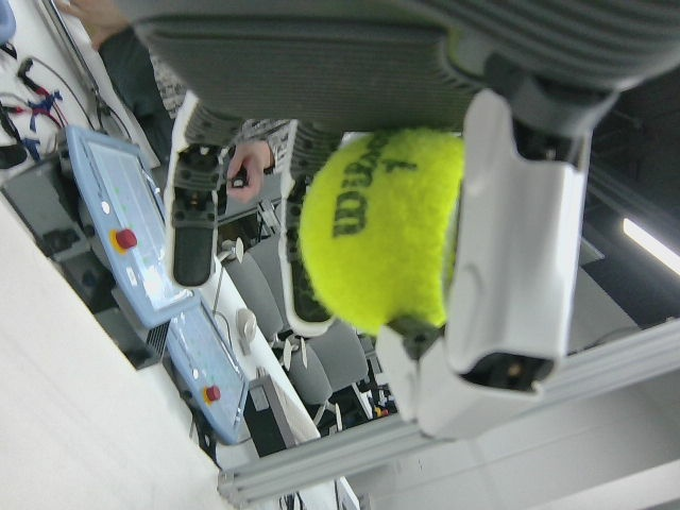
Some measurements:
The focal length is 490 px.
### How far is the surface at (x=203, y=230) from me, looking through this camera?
0.201 m

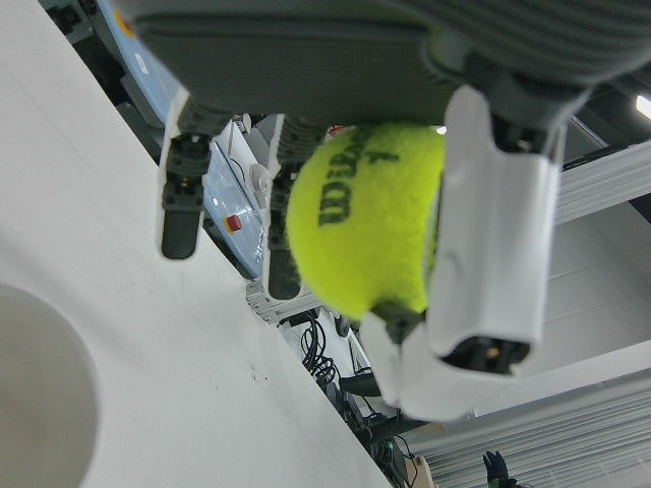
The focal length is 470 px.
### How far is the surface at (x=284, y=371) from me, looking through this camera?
0.699 m

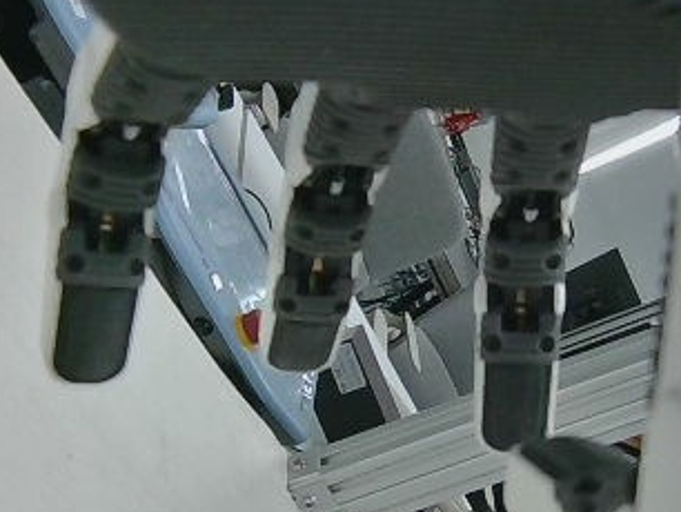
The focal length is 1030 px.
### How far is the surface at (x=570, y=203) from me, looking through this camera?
0.213 m

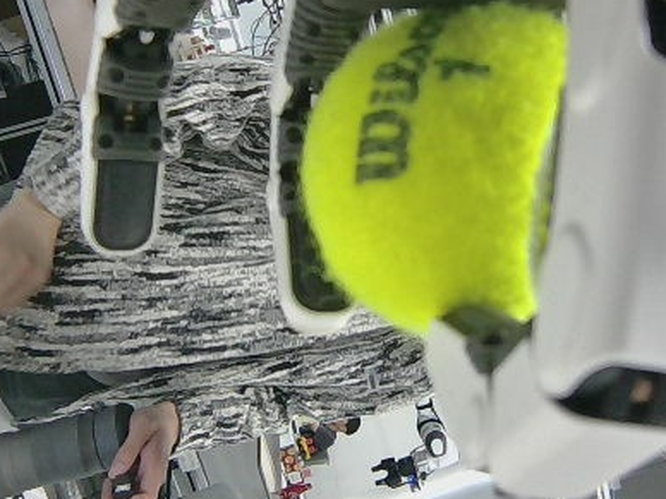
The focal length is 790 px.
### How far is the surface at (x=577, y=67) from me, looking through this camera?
0.074 m

